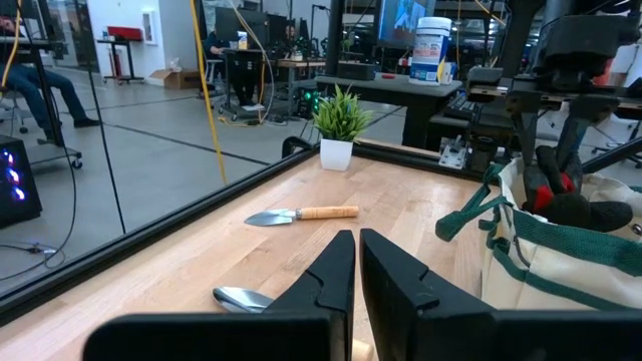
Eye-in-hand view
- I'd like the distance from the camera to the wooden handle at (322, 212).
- 494 millimeters
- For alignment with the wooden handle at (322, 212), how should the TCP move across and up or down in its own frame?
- 13 millimeters to the left, 153 millimeters down
